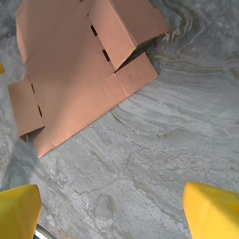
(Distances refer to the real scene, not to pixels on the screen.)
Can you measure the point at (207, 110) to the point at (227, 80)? Approximately 3.2 cm.
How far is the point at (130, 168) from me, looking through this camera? That's 22.4 cm.
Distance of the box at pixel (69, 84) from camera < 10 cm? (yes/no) no
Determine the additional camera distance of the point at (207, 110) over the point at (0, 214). I'd say 12.6 cm.
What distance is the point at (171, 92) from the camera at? Somewhere near 21.0 cm.
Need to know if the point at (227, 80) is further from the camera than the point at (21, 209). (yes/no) yes
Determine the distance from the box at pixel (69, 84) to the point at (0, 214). Straight line: 24.2 cm.
